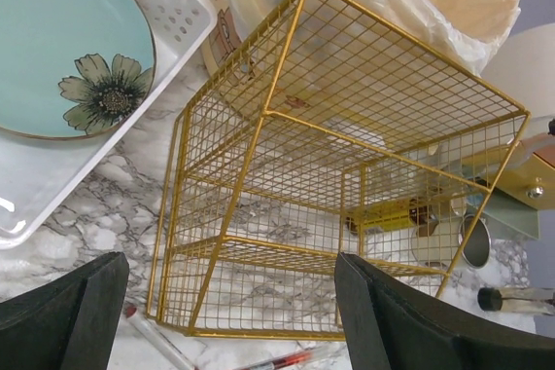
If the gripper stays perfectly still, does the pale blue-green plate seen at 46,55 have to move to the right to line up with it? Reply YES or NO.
YES
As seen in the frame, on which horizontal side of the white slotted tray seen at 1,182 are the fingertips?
right
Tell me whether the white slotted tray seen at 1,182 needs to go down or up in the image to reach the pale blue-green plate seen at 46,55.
up
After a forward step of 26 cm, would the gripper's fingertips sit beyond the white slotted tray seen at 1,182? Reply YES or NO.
YES
